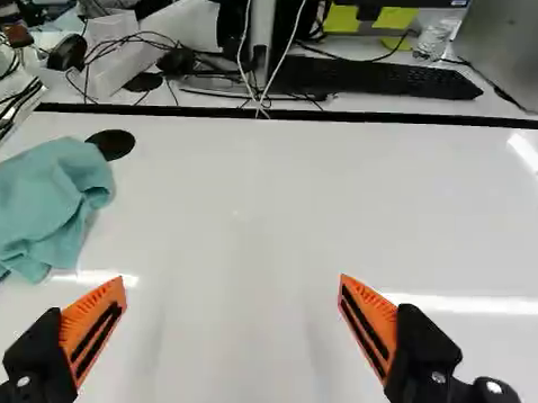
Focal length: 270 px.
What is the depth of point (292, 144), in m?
0.471
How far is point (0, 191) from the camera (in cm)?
33.3
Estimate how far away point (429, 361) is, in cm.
10.5
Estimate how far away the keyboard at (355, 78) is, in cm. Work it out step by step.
Real span ≈ 41.7 cm
Edge pixels: (278, 73), (475, 86)
Span in pixels = √((475 − 278)² + (86 − 73)²) = 197 px
Distance from the camera = focal length × real span / span in pixels = 270 × 41.7 / 197 = 57.2 cm
